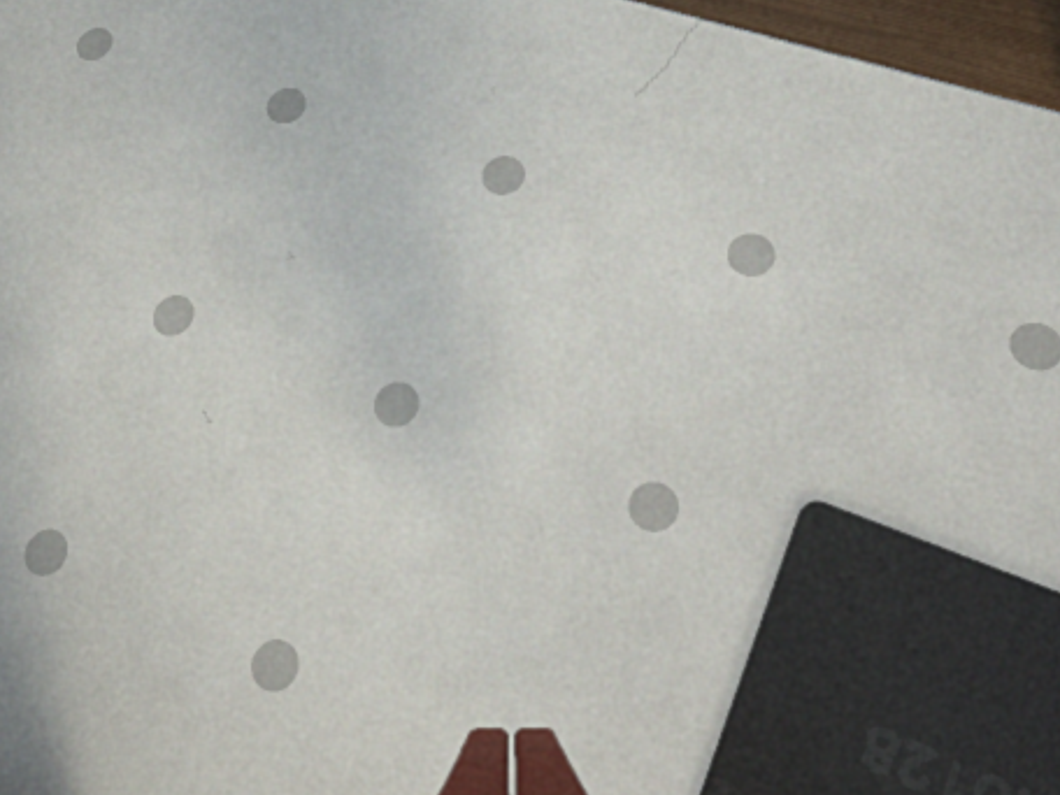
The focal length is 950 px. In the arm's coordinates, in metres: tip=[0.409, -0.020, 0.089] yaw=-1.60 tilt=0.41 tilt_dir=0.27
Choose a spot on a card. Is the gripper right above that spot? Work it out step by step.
Card: pixel (905, 682)
Going straight down, the gripper lands at: (536, 731)
Gap right in the picture ≈ 0.057 m
Gap up in the picture ≈ 0.007 m
Picture right, in the arm's axes = (cos(yaw), sin(yaw)) = (cos(-1.60), sin(-1.60)) = (-0.029, -1.000)
Picture up, in the arm's axes = (-sin(yaw), cos(yaw)) = (1.000, -0.029)
Move = gap right × picture right + gap up × picture up = 0.057 × (-0.029, -1.000) + 0.007 × (1.000, -0.029) = (0.005, -0.057) m
Target = tip + move = (0.409, -0.020) + (0.005, -0.057) = (0.414, -0.077) m
Length of the move = √(0.005² + (-0.057)²) = 0.057 m
Lined up (within 0.02 m)? 0.057 ≥ 0.02, so no
